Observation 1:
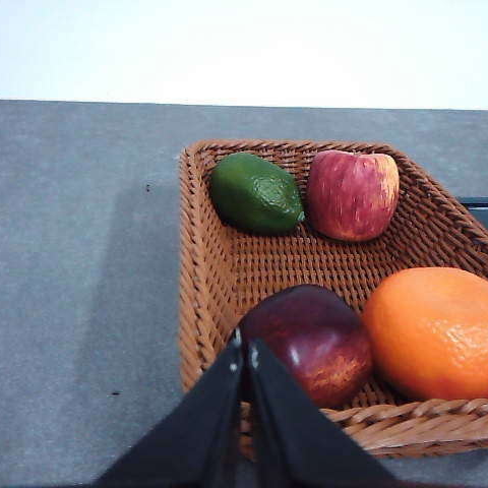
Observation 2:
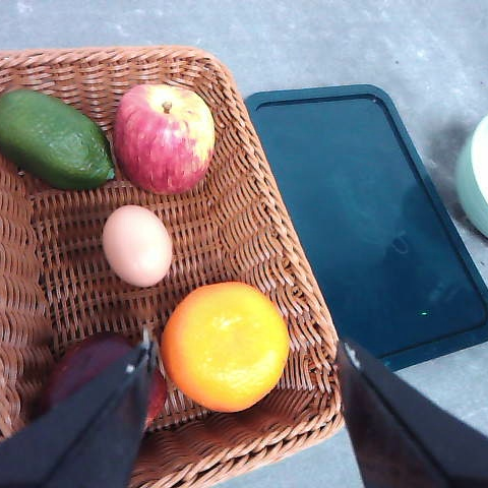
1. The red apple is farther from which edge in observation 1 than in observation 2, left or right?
left
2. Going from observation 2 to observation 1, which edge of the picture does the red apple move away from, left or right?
left
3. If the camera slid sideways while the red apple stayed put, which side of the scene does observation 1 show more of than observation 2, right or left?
left
